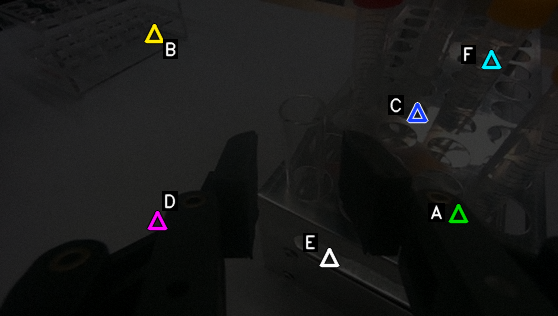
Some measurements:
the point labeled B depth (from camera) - 37 centimetres
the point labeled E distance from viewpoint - 12 centimetres
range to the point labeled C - 15 centimetres
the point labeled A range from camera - 7 centimetres
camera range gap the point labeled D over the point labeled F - 6 centimetres
